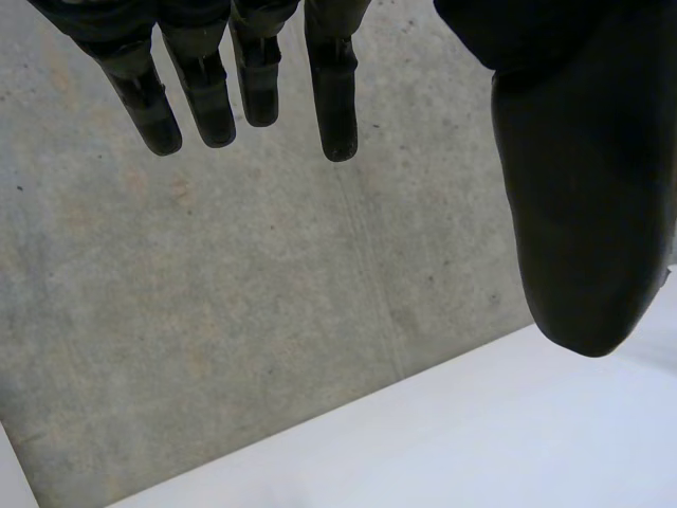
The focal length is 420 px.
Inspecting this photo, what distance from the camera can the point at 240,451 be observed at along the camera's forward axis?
64.6 cm

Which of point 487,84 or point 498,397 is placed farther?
point 487,84

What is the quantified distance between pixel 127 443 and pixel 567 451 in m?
0.591

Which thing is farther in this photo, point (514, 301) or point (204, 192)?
point (514, 301)

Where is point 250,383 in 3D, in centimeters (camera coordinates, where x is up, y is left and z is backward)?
(-19.8, 14.0, -65.2)

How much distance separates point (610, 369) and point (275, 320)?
1.602 feet

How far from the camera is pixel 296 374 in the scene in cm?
67.0

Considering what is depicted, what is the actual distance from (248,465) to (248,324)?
205 mm

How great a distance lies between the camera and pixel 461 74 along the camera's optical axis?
2.346 ft

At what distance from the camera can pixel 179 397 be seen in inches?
24.61

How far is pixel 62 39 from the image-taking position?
1.820 feet

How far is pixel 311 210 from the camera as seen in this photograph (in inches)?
26.02

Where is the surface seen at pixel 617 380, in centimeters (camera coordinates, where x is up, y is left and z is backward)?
(-16.3, -36.8, -54.6)

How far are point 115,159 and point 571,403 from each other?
69.8 centimetres

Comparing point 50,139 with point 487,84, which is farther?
point 487,84

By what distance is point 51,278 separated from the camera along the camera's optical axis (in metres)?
0.570

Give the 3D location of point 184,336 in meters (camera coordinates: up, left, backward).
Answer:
(-0.118, 0.232, -0.621)

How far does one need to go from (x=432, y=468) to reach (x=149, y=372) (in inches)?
16.43

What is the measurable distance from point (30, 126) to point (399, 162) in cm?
53.5

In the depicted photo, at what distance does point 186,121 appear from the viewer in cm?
60.1

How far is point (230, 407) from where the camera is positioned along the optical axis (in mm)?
646
